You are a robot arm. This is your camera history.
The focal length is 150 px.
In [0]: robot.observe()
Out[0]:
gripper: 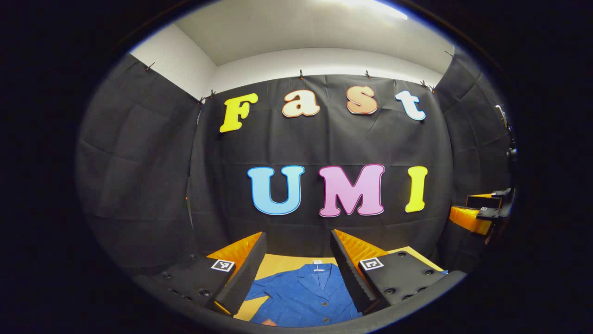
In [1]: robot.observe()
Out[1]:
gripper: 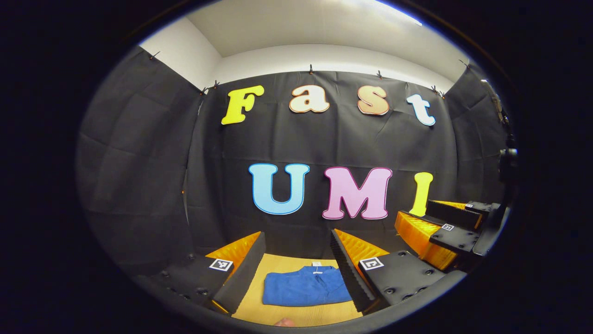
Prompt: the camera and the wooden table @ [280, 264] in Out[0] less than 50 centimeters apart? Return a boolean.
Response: False

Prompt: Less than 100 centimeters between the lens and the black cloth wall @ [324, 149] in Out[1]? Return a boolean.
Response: True

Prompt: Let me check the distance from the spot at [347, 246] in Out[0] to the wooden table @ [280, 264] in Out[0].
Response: That's roughly 78.9 centimeters.

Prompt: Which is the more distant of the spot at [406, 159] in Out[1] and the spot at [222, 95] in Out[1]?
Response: The spot at [222, 95] in Out[1] is the more distant one.

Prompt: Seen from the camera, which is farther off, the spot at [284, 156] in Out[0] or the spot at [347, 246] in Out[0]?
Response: I think the spot at [284, 156] in Out[0].

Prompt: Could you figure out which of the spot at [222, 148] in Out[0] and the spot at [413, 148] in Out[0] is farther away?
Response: The spot at [222, 148] in Out[0] is deeper.

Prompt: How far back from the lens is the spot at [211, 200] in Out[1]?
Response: I'd say 86.2 centimeters.

